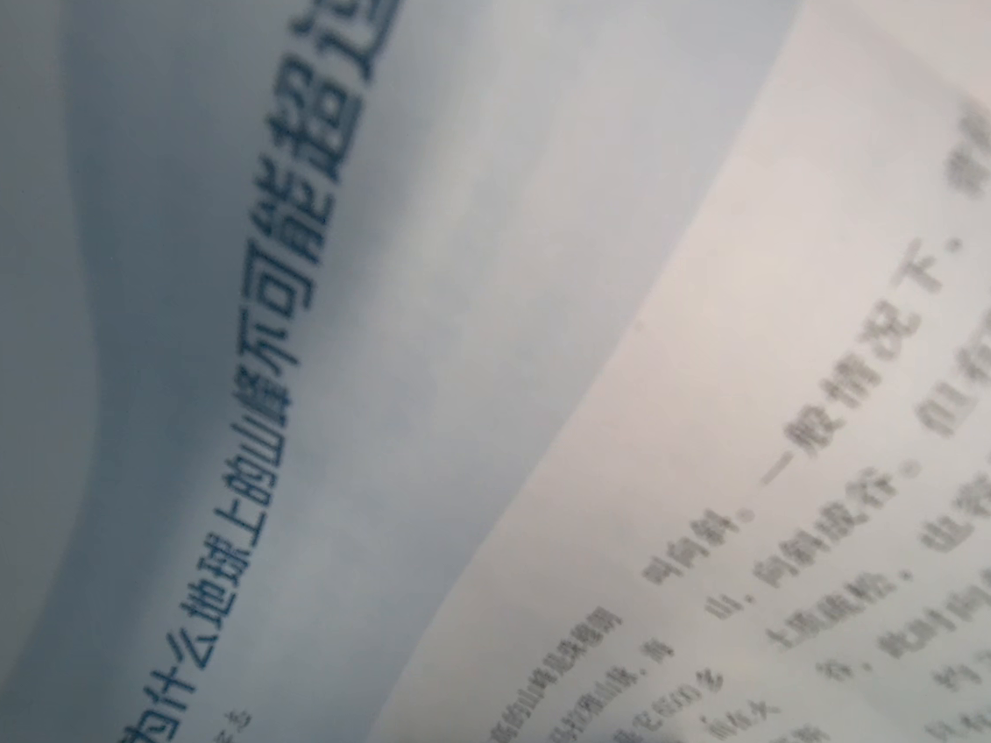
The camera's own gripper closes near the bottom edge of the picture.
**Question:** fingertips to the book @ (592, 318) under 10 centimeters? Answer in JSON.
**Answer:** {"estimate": true}

